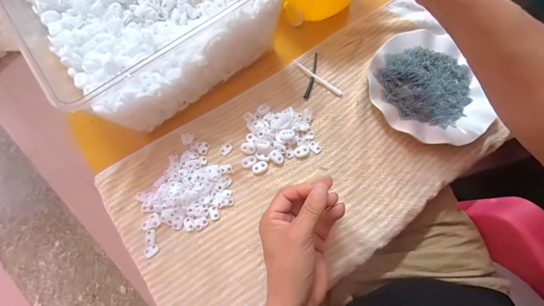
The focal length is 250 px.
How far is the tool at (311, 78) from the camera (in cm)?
39.7
